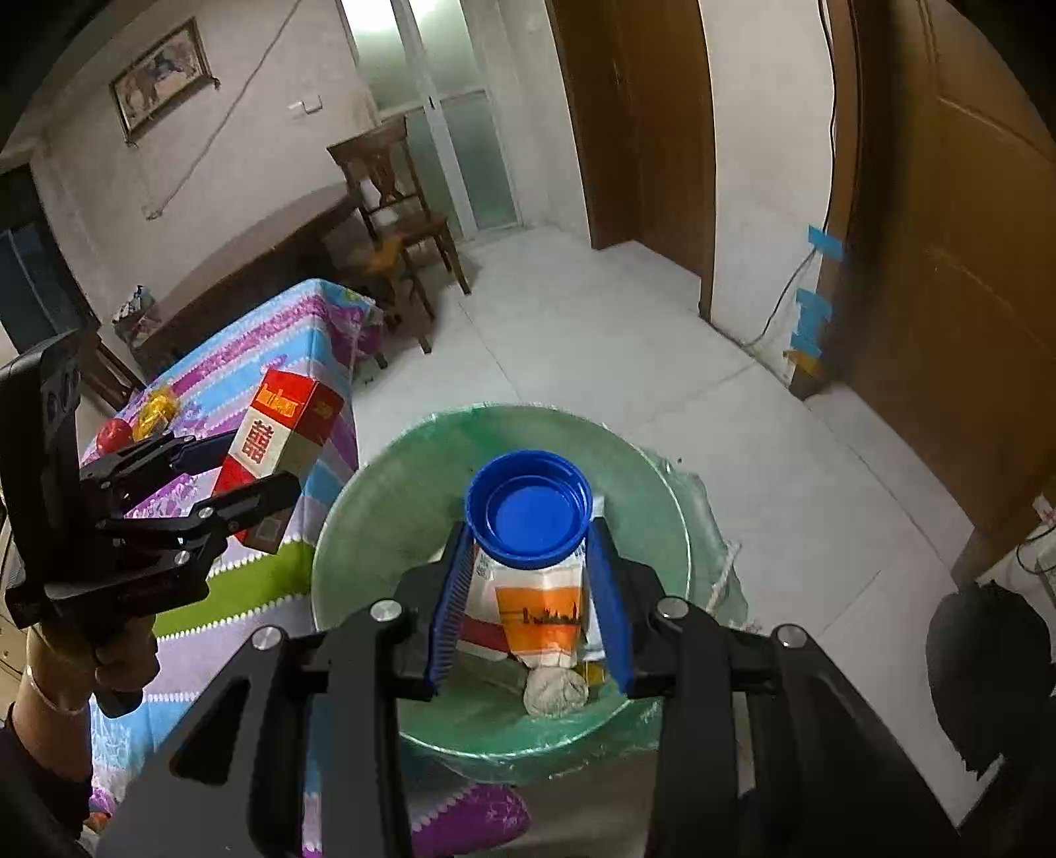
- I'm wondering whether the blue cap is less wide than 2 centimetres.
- No
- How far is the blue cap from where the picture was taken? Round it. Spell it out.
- Thirteen centimetres
